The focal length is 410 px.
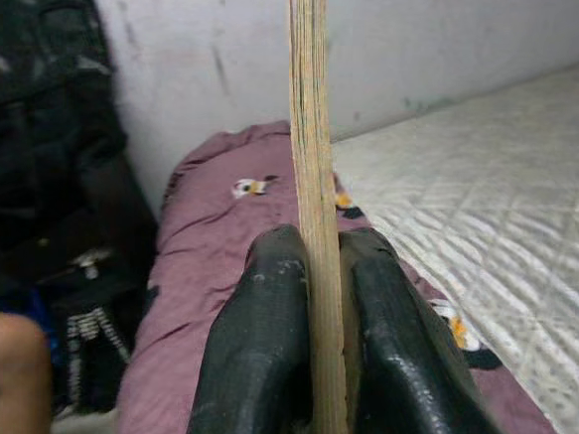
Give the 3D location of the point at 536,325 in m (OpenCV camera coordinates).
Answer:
(0.319, 0.140, 0.517)

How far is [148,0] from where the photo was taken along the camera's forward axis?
1169 mm

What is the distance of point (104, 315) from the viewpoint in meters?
1.037

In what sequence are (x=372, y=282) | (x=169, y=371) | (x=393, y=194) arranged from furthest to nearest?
(x=393, y=194) > (x=169, y=371) > (x=372, y=282)

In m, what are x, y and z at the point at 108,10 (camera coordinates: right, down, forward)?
(-0.520, -0.594, 1.164)

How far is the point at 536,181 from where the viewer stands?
0.819 meters

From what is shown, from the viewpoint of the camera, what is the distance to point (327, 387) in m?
0.075

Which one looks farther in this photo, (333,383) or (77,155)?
(77,155)

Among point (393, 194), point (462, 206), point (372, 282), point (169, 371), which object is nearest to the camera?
point (372, 282)

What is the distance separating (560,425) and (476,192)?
0.523m

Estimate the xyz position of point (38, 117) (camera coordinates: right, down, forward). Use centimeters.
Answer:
(-55.8, -22.0, 89.7)

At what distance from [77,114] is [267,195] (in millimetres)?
485

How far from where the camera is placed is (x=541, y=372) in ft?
1.511

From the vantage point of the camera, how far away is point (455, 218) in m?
0.780

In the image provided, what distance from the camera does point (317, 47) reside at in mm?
89

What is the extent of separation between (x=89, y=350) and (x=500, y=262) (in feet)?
3.200

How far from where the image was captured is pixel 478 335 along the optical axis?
53.0 centimetres

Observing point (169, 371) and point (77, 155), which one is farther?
point (77, 155)

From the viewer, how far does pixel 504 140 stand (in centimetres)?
103.4

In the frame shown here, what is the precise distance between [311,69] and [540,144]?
1057mm

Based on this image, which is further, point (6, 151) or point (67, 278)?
point (67, 278)

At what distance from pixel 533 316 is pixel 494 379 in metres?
0.138

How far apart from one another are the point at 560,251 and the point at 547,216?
111mm
